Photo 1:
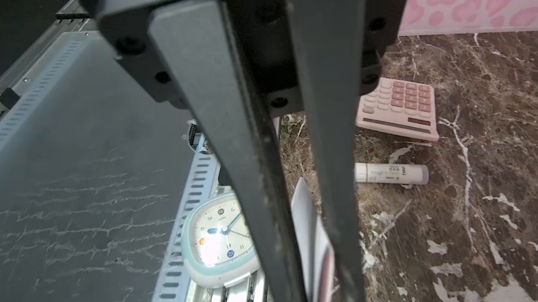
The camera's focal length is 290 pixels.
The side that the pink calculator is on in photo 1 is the right.
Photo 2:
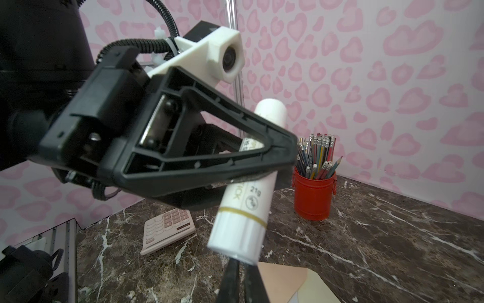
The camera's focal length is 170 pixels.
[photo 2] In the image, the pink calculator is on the left.
